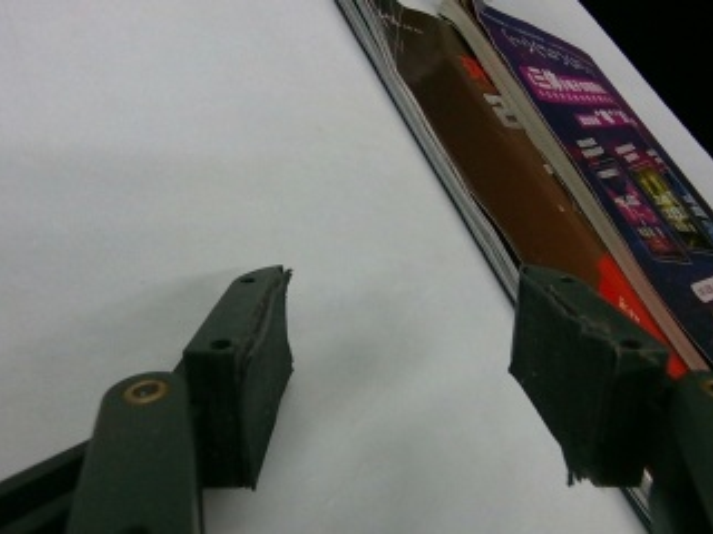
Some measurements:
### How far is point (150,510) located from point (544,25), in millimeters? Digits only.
465

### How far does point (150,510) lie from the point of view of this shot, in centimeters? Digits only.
4.7

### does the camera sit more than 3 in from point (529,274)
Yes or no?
Yes.

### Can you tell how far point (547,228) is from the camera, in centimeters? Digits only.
20.4

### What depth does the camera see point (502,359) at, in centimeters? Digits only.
15.4

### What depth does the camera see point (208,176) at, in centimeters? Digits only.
13.4

